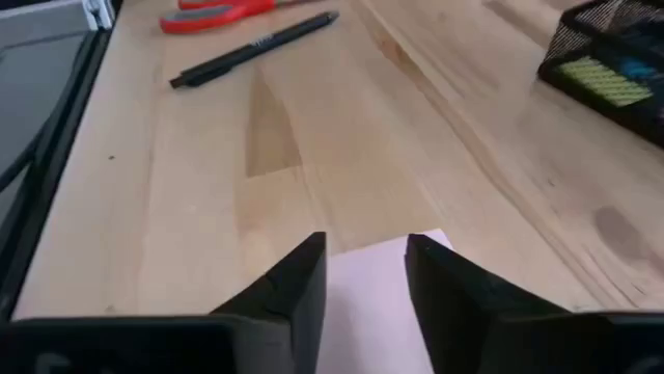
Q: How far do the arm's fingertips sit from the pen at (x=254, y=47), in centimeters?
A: ~20.6 cm
